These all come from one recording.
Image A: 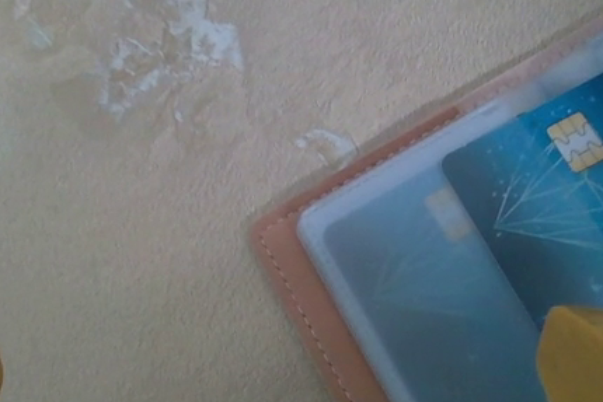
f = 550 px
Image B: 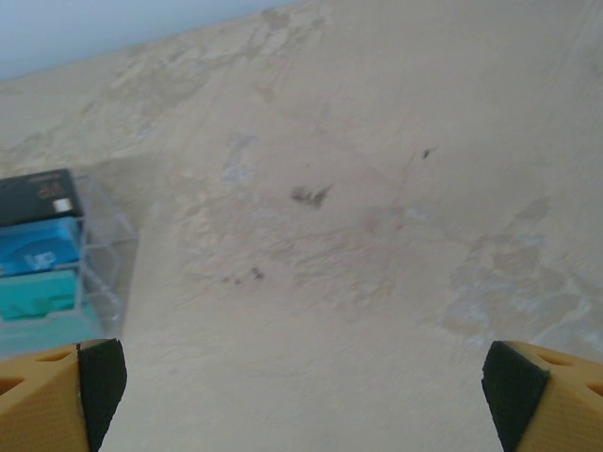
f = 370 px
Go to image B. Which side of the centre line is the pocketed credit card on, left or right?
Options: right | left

left

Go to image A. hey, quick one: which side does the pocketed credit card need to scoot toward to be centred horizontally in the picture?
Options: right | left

left

